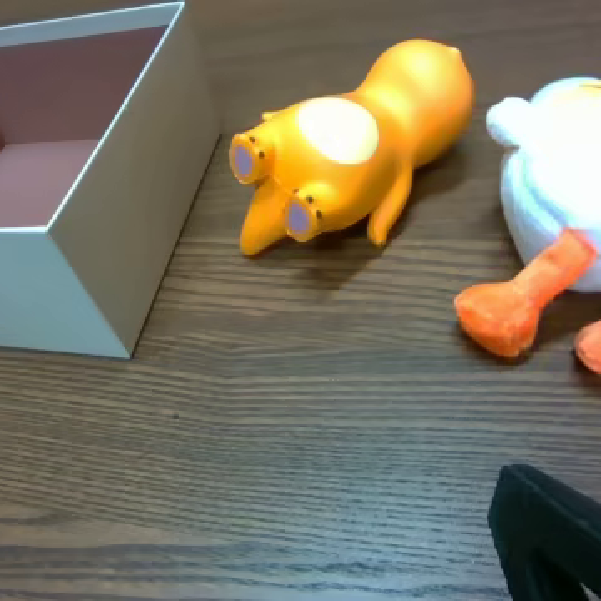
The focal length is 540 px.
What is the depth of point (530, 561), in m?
0.083
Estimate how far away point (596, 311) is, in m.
0.234
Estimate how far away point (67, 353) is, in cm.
28.7
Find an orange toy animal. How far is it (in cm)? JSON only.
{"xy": [354, 146], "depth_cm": 24.5}
